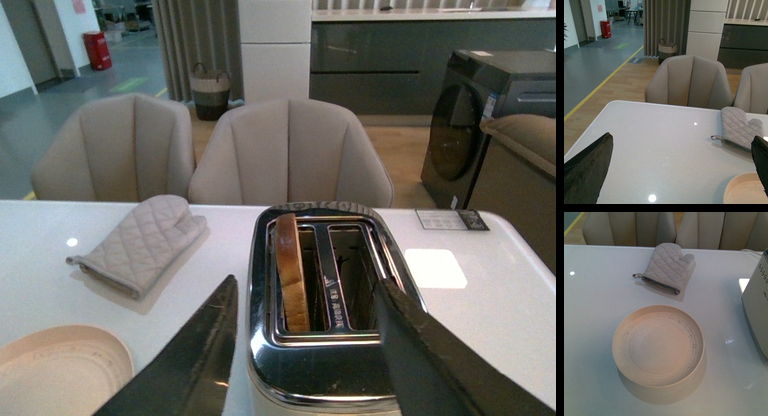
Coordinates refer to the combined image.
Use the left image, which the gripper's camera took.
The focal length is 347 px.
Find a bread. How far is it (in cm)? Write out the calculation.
Position in the image: (291, 274)
Edge pixels: (278, 275), (303, 272)
Span in the image = √((303 − 278)² + (275 − 272)²) = 25 px
Physical span ≈ 2.2 cm
Distance from the camera = focal length × physical span / span in the image = 347 × 2.2 / 25 = 30.5 cm
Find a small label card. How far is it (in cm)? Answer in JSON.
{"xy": [450, 219], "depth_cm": 74.1}
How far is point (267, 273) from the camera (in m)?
0.335
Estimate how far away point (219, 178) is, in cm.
87.7
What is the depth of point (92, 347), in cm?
46.9
